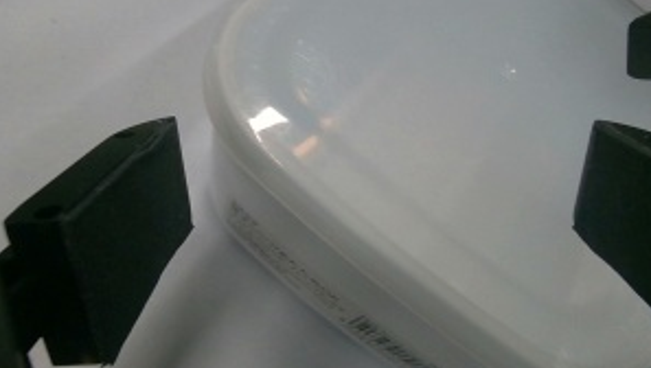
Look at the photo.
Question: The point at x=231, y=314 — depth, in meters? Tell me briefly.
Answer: From the lens, the point at x=231, y=314 is about 0.137 m away.

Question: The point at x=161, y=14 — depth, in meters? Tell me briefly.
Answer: From the lens, the point at x=161, y=14 is about 0.173 m away.

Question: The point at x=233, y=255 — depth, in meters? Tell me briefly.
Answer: From the lens, the point at x=233, y=255 is about 0.144 m away.

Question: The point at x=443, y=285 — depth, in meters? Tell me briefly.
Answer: From the lens, the point at x=443, y=285 is about 0.086 m away.

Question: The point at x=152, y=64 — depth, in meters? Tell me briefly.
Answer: From the lens, the point at x=152, y=64 is about 0.164 m away.

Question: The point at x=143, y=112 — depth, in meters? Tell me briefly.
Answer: From the lens, the point at x=143, y=112 is about 0.155 m away.

